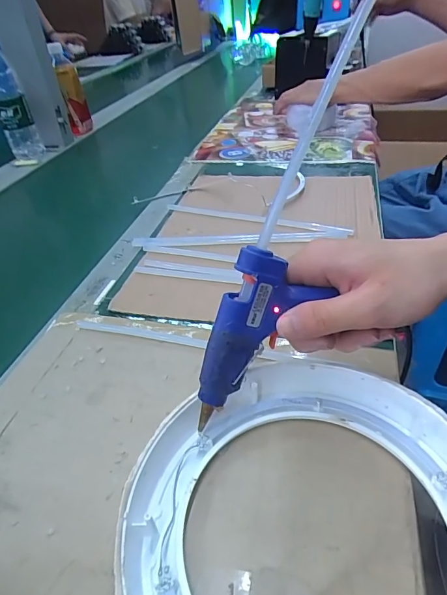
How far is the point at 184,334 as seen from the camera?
38.2 centimetres

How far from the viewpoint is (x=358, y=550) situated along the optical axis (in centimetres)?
23.4

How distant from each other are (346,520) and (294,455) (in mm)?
51

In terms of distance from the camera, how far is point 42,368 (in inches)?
14.34

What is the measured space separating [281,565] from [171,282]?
0.295m

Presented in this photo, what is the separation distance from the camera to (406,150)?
3.764 ft

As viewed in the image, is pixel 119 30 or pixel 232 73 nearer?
pixel 232 73

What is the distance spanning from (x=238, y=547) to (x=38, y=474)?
0.149 m

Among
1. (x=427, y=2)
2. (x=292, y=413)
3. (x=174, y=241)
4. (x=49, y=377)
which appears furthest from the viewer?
(x=427, y=2)

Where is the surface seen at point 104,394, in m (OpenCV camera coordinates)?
(-0.100, 0.081, 0.337)

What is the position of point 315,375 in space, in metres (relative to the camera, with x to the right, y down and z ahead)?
(0.070, 0.060, 0.307)

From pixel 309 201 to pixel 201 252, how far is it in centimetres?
23.5

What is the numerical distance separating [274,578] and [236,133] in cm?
84.3

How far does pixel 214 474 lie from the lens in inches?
11.02

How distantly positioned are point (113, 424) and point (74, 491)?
5.3 cm

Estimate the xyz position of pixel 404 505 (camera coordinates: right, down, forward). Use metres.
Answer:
(0.114, 0.131, 0.253)

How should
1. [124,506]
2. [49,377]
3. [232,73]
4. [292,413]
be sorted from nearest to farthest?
[124,506] < [292,413] < [49,377] < [232,73]

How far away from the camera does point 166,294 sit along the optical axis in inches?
17.24

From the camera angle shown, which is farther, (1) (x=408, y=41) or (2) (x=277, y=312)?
(1) (x=408, y=41)

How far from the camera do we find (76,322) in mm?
407

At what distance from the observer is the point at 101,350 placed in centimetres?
37.7

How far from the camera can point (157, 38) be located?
2446mm

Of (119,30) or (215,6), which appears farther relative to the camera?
(119,30)
